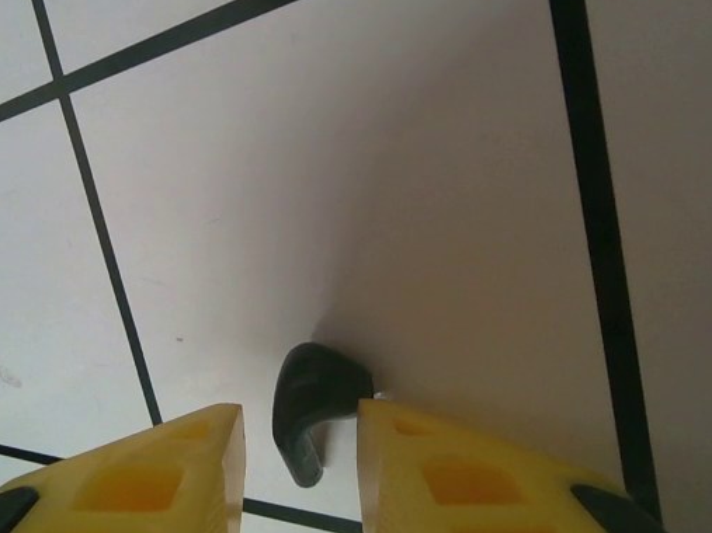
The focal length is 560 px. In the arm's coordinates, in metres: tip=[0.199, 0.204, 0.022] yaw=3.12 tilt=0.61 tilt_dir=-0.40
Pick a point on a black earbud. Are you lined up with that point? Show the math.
Black earbud: pixel (306, 396)
Spot straight below the gripper: (302, 429)
Offset right in the picture ≈ 0.000 m
Offset up in the picture ≈ 0.006 m
Picture right, in the arm's axes = (cos(yaw), sin(yaw)) = (cos(3.12), sin(3.12)) = (-1.000, 0.022)
Picture up, in the arm's axes = (-sin(yaw), cos(yaw)) = (-0.022, -1.000)
Move = offset right × picture right + offset up × picture up = 0.000 × (-1.000, 0.022) + 0.006 × (-0.022, -1.000) = (0.000, -0.006) m
Goal = tip + move = (0.199, 0.204) + (0.000, -0.006) = (0.199, 0.198) m
Distance to move = √(0.000² + (-0.006)²) = 0.006 m
Lined up (within 0.02 m)? 0.006 < 0.02, so yes
